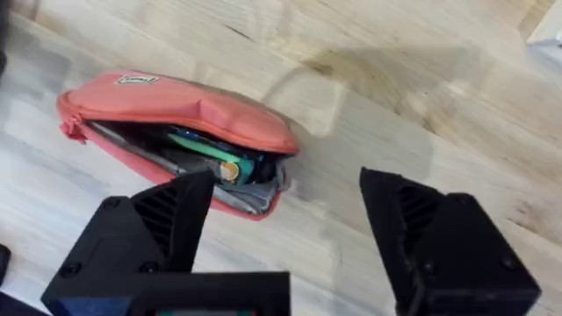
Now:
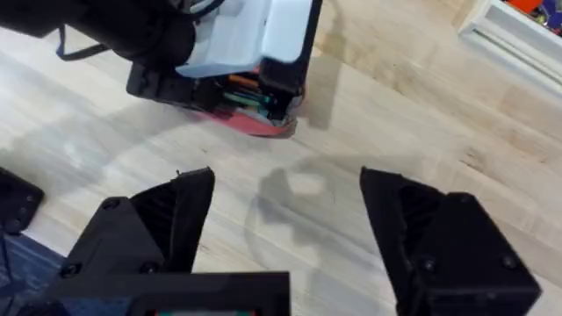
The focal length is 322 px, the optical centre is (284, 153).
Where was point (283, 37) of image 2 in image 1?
out of view
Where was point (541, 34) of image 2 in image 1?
out of view
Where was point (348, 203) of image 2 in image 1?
[357, 266]
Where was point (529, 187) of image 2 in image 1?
out of view
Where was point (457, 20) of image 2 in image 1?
[528, 22]
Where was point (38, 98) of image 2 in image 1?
out of view
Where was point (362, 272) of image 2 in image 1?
out of view
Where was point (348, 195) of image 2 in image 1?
[358, 257]
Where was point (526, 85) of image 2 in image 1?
out of view
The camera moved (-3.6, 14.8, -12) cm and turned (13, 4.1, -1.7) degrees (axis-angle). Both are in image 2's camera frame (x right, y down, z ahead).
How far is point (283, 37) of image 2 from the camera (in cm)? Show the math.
Same point in image 1: out of view, so can't triangulate
Depth by eye ≈ 19.3 cm
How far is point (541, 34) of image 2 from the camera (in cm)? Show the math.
Same point in image 1: out of view, so can't triangulate
Depth by eye ≈ 42.2 cm
